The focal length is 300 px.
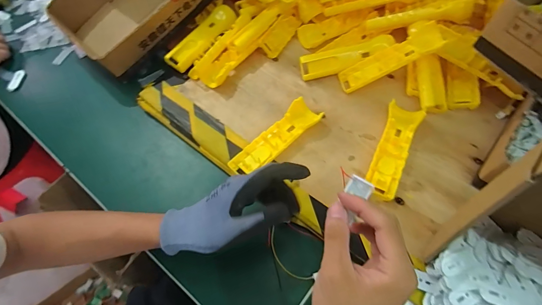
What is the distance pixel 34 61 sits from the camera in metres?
0.61

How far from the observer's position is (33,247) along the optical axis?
356 mm

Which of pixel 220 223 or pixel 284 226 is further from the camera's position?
pixel 284 226

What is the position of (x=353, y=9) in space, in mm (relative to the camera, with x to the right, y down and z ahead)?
(152, -263, 549)

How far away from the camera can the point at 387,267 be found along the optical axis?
0.23m

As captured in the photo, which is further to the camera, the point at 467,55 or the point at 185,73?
the point at 185,73

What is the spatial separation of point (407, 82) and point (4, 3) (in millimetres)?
911

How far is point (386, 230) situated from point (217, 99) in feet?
1.23

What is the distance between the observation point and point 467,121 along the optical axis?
47.1 centimetres

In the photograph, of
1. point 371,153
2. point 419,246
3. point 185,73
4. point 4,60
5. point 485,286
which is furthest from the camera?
point 4,60

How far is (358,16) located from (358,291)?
52.2cm

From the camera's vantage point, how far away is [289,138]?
45.5 centimetres

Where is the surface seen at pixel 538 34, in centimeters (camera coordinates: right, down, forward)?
(31.1, -13.8, 34.8)

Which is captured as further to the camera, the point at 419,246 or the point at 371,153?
the point at 371,153

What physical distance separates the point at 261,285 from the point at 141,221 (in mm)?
170

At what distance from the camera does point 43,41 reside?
638mm

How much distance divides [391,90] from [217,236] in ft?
1.27

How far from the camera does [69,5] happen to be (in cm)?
59.7

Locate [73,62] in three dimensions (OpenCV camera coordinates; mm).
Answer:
(-405, -185, 615)

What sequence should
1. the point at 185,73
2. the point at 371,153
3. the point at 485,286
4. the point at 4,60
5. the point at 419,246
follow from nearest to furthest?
the point at 485,286
the point at 419,246
the point at 371,153
the point at 185,73
the point at 4,60

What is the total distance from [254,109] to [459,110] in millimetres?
331

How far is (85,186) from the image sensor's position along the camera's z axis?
1.551 feet

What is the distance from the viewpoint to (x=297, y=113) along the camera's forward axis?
0.48m
